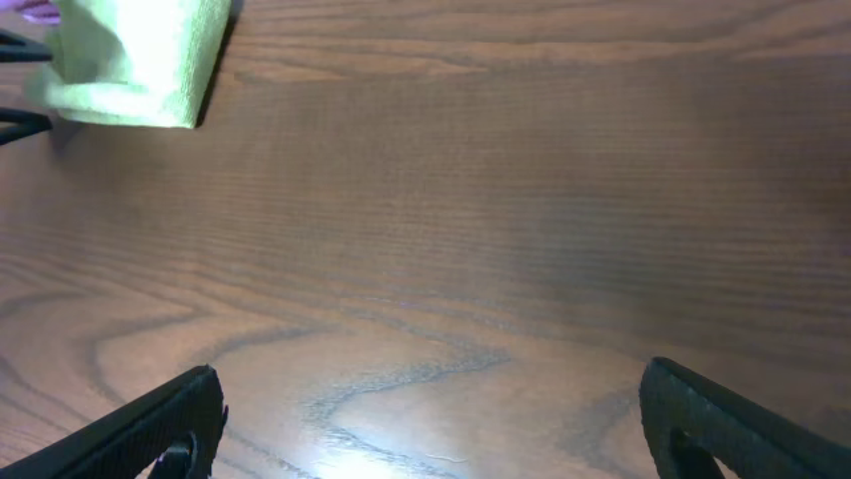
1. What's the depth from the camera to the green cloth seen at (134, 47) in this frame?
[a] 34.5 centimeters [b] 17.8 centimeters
[a]
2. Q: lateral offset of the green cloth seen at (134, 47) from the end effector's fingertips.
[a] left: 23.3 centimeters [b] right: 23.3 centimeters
[a]
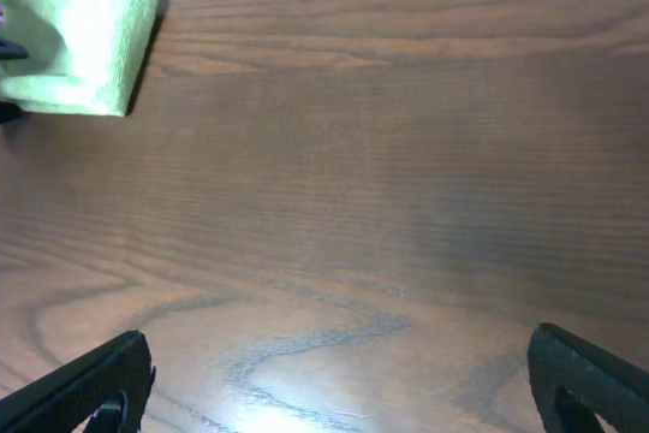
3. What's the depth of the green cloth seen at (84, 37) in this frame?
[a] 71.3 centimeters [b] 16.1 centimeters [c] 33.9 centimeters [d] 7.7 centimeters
[c]
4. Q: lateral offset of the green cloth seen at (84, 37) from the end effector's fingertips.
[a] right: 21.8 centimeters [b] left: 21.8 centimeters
[b]
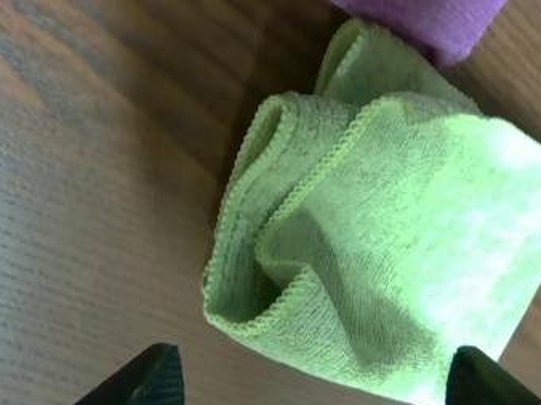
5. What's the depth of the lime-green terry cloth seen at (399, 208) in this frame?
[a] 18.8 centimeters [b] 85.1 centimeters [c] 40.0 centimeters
[a]
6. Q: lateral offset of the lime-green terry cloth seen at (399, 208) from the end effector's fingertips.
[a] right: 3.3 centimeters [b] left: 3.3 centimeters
[a]
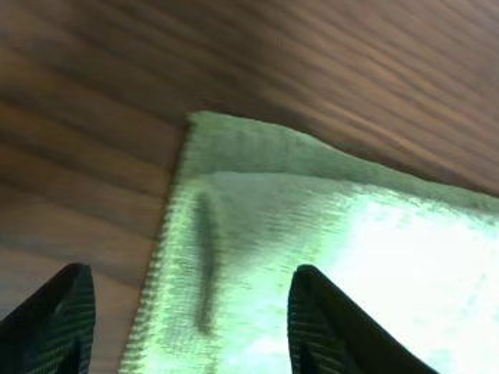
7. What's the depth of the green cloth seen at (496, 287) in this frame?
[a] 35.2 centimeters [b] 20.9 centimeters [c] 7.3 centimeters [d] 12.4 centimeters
[b]
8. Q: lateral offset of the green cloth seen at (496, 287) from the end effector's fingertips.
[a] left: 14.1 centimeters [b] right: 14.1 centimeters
[b]
